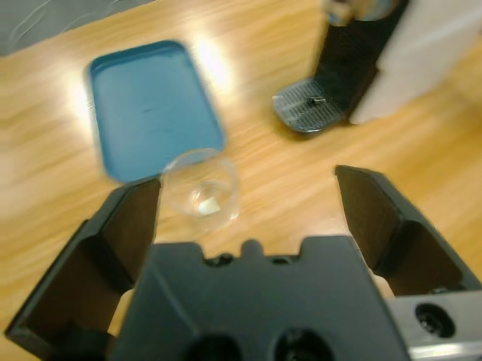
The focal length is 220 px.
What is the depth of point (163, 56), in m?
0.373
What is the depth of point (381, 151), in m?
0.322
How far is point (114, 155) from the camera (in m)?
0.311
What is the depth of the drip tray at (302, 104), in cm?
32.6
